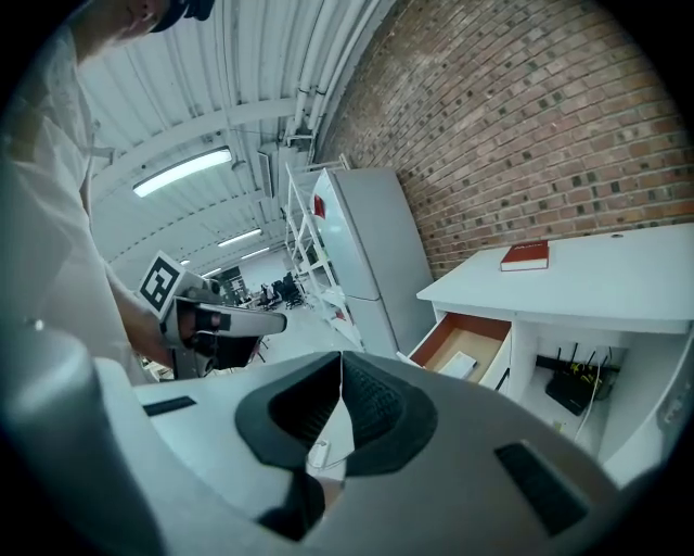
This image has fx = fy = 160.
(1) How far into the scene is the drawer near (453, 333), counting from the camera?
Solution: The image puts the drawer near (453, 333) at a depth of 63.5 cm.
(2) How far into the scene is the spot at (388, 325), counting from the camera?
Solution: The image puts the spot at (388, 325) at a depth of 101.2 cm.
(3) How far into the scene is the spot at (324, 142), counting from the camera?
Solution: The image puts the spot at (324, 142) at a depth of 186.2 cm.
(4) How far into the scene is the spot at (278, 191), counting from the camera?
Solution: The image puts the spot at (278, 191) at a depth of 286.4 cm.
(5) How far into the scene is the spot at (217, 326), counting from the camera?
Solution: The image puts the spot at (217, 326) at a depth of 15.1 cm.
(6) How far into the scene is the spot at (347, 281), counting from the camera?
Solution: The image puts the spot at (347, 281) at a depth of 125.3 cm.
